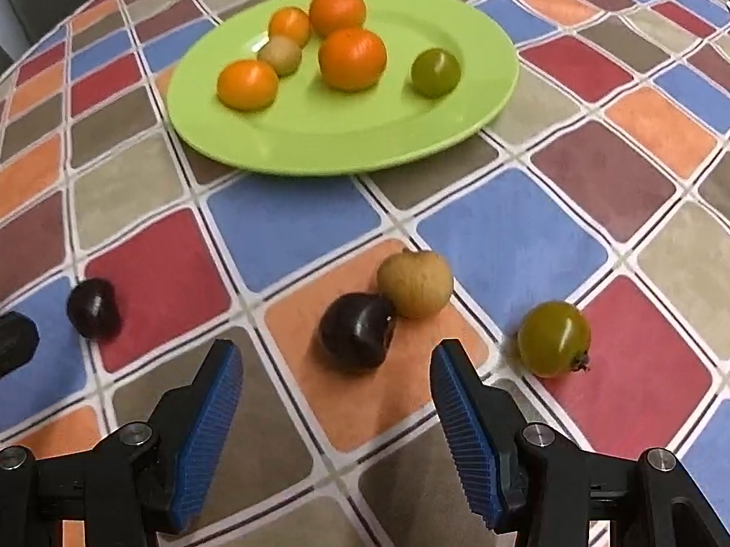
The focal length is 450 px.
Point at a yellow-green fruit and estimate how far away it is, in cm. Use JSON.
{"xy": [554, 336], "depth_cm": 13.5}
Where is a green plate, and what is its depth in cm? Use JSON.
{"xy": [315, 131], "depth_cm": 23.6}
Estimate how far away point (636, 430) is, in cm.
12.7
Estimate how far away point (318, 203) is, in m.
0.212
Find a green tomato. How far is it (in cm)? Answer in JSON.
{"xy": [435, 72], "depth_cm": 22.9}
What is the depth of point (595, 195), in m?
0.195
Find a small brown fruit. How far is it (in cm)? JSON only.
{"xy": [415, 280], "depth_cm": 15.6}
